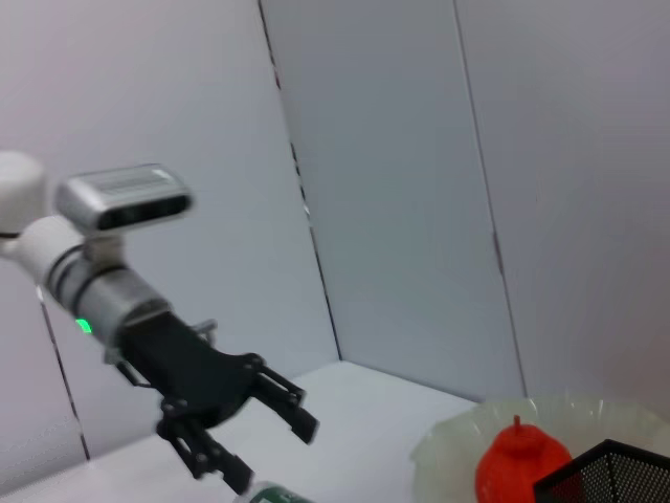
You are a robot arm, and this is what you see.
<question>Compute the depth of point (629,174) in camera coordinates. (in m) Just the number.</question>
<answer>0.531</answer>
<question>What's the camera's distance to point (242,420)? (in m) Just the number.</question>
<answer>0.893</answer>
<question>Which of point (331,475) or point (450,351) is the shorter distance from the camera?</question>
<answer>point (331,475)</answer>
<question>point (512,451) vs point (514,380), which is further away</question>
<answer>point (514,380)</answer>
